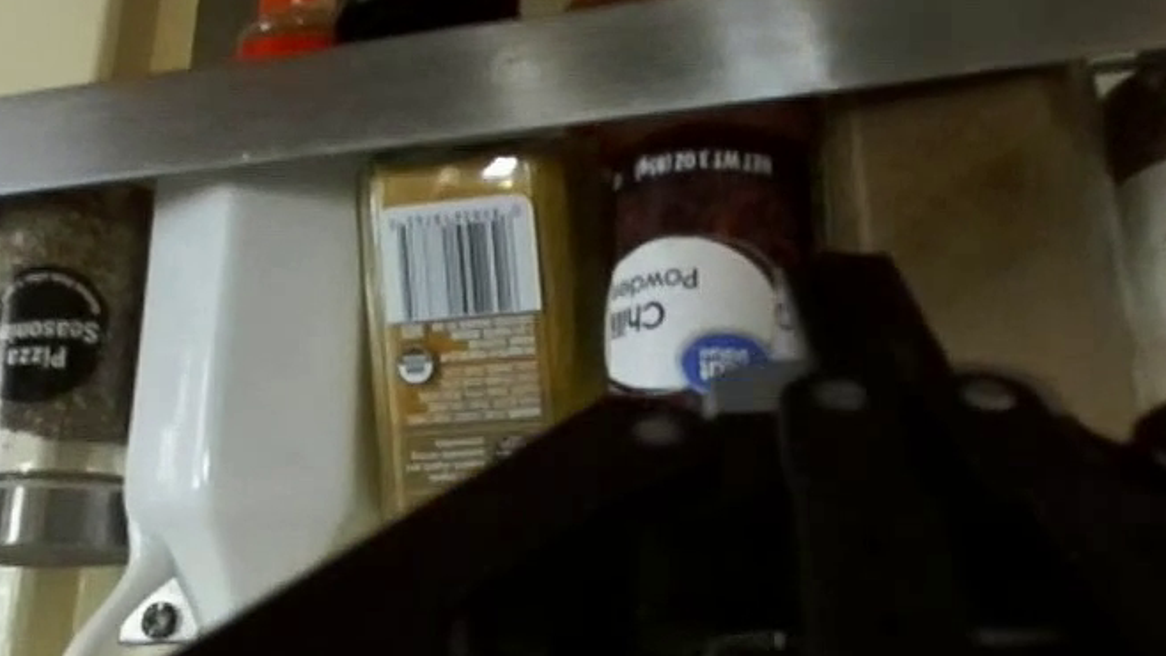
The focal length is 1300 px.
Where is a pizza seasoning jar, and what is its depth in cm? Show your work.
Pixel: (36, 509)
Edge pixels: (32, 567), (58, 193)
Size in the image = √((58 − 32)² + (567 − 193)²) = 375 px
Physical size ≈ 8.3 cm
Distance = focal length × physical size / size in the image = 1300 × 8.3 / 375 = 28.8 cm
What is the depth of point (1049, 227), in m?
0.230
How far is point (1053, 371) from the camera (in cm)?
22.3
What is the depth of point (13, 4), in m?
0.398
